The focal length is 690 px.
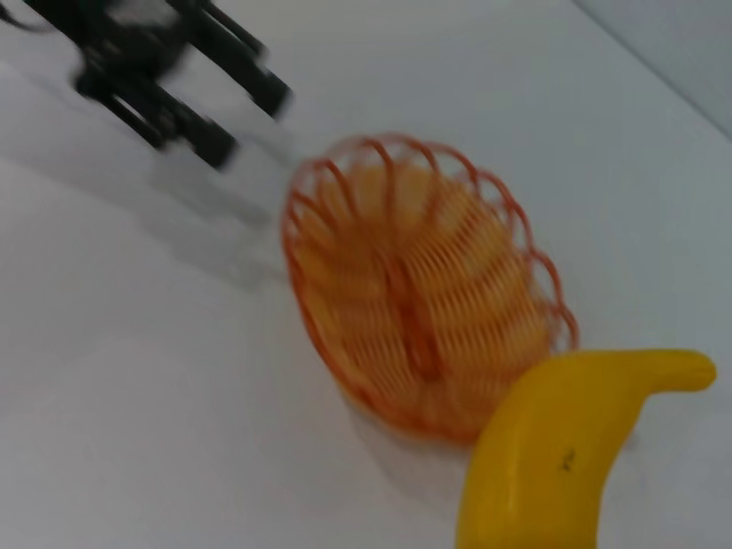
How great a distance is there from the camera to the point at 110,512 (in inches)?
11.23

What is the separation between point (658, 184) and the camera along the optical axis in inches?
17.61

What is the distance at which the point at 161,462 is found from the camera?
301 mm

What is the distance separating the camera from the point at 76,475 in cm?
29.5

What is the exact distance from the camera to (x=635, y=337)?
0.36m

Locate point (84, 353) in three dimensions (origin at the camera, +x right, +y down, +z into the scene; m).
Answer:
(-0.138, 0.037, 0.334)

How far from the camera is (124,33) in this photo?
0.32 meters

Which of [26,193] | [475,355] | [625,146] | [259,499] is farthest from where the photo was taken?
[625,146]

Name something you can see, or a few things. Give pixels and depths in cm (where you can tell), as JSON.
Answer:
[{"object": "basket", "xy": [423, 297], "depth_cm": 36.3}, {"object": "banana", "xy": [555, 456]}]

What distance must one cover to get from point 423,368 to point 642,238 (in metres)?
0.17

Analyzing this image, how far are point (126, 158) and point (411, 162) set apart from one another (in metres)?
0.18

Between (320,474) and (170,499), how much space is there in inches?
2.48

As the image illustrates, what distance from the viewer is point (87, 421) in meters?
0.31

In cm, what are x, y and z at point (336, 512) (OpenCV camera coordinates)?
(-1.5, 10.0, 29.2)

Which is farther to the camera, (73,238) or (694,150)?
(694,150)

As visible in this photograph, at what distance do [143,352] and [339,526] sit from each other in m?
0.13

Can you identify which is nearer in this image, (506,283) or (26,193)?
(506,283)

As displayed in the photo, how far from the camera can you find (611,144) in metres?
0.47
